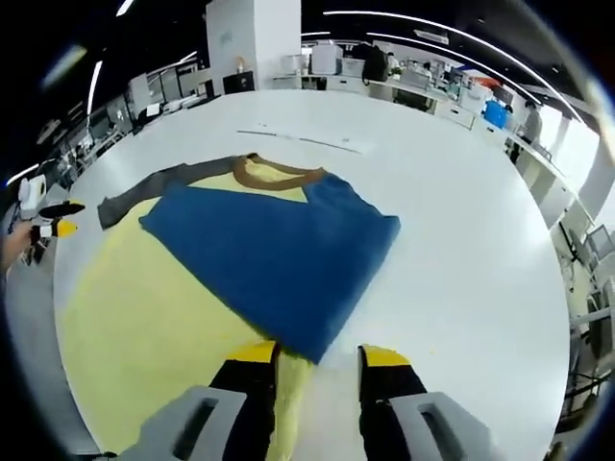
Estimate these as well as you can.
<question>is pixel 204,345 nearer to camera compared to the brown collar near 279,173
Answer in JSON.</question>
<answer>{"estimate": true}</answer>
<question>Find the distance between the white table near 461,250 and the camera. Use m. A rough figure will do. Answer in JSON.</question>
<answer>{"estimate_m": 0.18}</answer>
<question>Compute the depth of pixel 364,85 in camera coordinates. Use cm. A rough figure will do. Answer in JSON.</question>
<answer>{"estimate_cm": 155}</answer>
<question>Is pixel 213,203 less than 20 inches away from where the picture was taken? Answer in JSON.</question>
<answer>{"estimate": true}</answer>
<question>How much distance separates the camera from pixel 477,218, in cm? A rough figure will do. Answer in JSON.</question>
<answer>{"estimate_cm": 22}</answer>
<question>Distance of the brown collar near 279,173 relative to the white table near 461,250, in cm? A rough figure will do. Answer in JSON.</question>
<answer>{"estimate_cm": 25}</answer>
